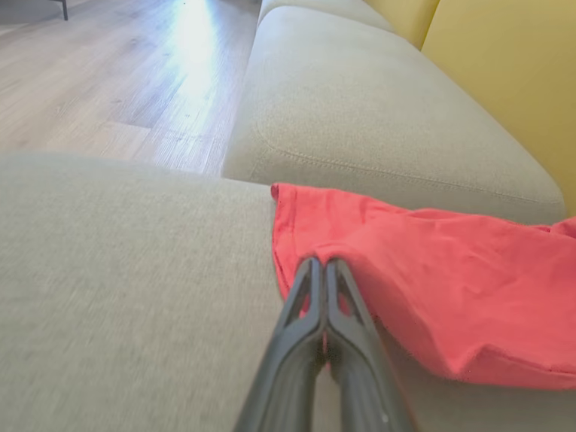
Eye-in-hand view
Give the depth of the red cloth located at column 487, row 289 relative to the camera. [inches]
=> Looks like 10 inches.
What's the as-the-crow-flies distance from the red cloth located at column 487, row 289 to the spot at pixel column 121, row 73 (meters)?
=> Approximately 1.54 meters.
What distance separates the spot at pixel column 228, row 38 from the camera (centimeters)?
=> Its depth is about 218 centimeters.
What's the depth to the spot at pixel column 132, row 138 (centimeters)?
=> 110 centimeters, roughly.
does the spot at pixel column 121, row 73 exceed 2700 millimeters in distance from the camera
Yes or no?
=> No
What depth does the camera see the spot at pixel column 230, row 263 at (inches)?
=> Looks like 10 inches.
